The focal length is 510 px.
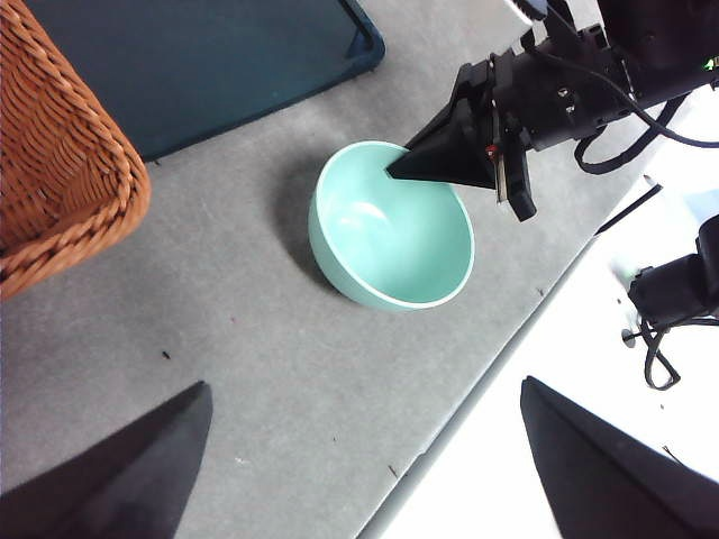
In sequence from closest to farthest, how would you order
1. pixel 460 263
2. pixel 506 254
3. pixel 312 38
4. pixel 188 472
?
pixel 188 472 < pixel 460 263 < pixel 312 38 < pixel 506 254

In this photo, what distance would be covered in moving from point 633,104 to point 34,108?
1.023ft

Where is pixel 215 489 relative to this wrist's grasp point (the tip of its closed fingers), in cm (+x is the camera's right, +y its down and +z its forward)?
(-8.3, 8.8, 15.2)

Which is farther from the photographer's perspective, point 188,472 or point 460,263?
point 460,263

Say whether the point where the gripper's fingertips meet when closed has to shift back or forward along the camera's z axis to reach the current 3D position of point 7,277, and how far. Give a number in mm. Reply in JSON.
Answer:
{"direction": "forward", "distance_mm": 83}

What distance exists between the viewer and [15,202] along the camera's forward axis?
26.7 cm

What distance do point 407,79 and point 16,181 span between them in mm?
324

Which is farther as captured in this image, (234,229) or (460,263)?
(460,263)

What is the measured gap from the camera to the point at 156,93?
33.3cm

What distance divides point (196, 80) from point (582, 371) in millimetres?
389

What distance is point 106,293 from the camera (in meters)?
0.281

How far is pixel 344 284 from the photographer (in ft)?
1.019

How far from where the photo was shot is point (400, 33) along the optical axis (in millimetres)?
487

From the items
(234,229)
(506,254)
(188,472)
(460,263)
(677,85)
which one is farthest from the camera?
(506,254)

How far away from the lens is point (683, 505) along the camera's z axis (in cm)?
7.1

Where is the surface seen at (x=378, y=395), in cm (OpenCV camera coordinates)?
(0.7, 8.5, 34.3)

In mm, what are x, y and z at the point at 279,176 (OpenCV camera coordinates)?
(-63, -67, 364)

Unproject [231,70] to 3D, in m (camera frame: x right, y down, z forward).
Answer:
(-0.098, -0.145, 0.370)

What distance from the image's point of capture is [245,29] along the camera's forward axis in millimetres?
389

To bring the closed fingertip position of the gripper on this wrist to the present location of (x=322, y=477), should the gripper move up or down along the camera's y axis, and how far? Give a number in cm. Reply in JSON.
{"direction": "down", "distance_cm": 9.5}

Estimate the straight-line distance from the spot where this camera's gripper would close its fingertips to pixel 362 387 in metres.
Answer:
0.221

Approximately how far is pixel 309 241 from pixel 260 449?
14.1 cm

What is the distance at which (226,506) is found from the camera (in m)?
0.275

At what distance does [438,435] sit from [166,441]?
28.7cm

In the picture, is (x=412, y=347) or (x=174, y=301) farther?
(x=412, y=347)

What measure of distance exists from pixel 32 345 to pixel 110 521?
0.215 m

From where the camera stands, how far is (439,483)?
343 millimetres
